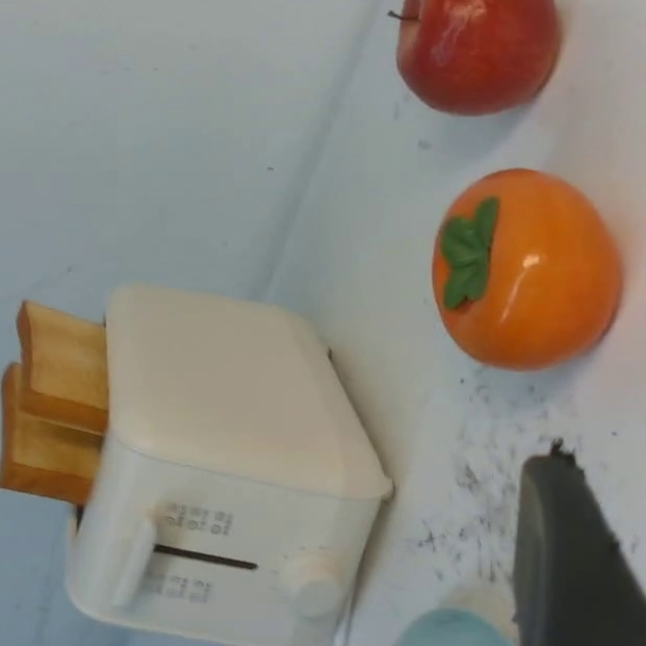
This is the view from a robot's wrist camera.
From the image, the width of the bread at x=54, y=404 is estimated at 2.0 inches.
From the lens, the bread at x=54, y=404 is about 20.4 inches away.
